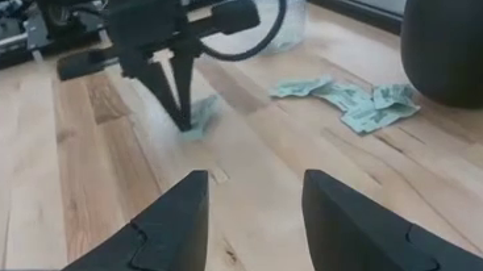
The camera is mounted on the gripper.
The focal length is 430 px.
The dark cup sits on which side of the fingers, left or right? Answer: right
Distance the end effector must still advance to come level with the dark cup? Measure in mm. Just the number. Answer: 210
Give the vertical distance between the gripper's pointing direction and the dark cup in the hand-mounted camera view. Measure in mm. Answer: up: 8
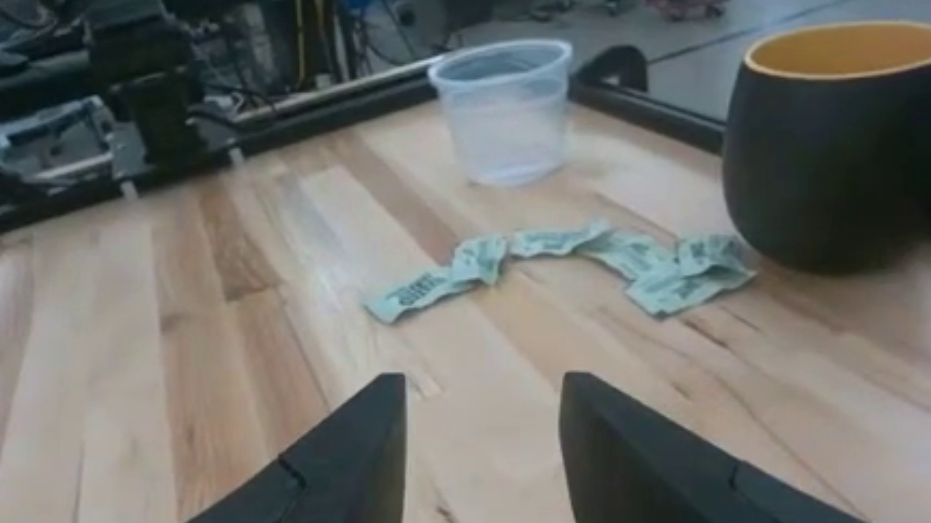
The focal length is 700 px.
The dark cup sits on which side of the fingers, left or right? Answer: right
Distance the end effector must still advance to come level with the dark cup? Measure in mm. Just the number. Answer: 210
